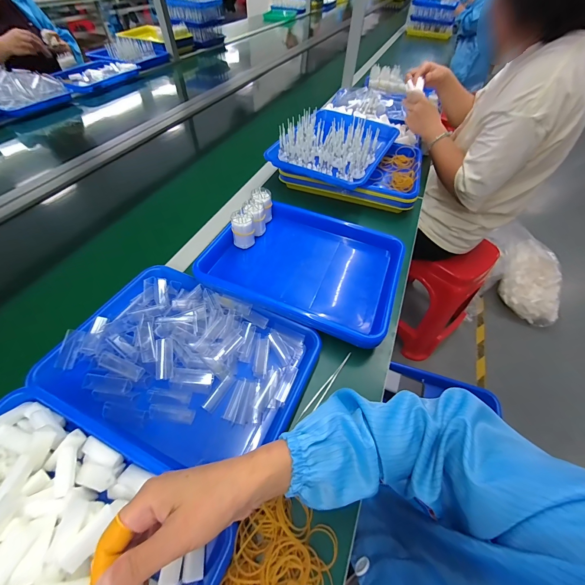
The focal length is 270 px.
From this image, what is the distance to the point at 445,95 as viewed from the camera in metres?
0.92

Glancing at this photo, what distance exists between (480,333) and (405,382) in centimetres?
100.6

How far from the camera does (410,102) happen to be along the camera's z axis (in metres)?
0.80

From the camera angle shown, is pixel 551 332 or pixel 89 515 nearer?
pixel 89 515

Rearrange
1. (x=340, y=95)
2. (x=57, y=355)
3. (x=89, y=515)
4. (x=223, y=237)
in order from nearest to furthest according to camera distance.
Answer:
(x=89, y=515) → (x=57, y=355) → (x=223, y=237) → (x=340, y=95)

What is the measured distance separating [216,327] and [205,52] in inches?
82.78

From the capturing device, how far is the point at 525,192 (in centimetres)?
76.5

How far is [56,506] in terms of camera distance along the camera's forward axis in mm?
273

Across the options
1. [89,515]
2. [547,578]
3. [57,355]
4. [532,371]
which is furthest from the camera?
[532,371]

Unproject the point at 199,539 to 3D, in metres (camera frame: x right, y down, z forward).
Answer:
(-0.066, 0.177, 0.195)

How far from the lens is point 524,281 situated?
4.608 ft

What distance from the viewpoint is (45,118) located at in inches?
40.88

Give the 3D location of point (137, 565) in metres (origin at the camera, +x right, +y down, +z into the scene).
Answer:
(-0.107, 0.189, 0.189)

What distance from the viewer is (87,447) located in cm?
30.7

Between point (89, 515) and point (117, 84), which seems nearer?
point (89, 515)

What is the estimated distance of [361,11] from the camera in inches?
43.58

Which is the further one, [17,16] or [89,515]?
[17,16]

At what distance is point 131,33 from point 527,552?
2.30 m

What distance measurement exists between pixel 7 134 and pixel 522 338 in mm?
2298

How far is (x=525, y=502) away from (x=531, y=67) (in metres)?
0.82

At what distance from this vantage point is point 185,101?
1587 mm

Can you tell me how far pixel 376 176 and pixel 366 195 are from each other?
111 mm

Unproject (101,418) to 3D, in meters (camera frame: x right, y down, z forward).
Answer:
(-0.234, 0.155, 0.334)
